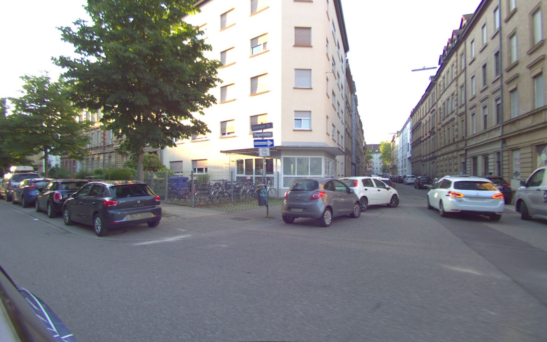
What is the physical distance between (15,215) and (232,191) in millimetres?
9326

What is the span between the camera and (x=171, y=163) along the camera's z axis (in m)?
27.8

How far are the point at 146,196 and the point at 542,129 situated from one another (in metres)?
20.2

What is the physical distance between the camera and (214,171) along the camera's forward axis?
23307 mm

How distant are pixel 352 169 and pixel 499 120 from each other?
2749cm

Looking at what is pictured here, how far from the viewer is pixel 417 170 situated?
2289 inches

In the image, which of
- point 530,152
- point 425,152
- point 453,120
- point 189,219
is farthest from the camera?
point 425,152

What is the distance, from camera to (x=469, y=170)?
1074 inches

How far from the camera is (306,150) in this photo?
19.1 metres

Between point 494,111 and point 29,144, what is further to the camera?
point 494,111

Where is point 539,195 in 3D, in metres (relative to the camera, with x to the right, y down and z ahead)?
(8.82, 0.82, 9.27)

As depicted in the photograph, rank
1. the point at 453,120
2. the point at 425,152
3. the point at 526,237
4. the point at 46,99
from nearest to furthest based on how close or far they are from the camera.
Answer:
the point at 526,237 < the point at 46,99 < the point at 453,120 < the point at 425,152

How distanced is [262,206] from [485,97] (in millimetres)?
21191

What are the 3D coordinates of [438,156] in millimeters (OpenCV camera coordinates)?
(23718, -1835, 39969)

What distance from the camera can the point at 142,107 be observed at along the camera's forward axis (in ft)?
31.8

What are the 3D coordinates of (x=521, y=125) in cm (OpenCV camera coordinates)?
(1588, -274, 1792)

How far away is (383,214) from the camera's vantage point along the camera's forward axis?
11.5 m

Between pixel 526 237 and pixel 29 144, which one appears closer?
pixel 526 237

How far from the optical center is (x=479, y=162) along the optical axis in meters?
25.1

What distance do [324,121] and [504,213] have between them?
40.9ft

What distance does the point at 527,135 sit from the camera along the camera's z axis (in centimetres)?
1721

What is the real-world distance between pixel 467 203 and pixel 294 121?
1195cm

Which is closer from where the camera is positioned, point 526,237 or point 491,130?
point 526,237
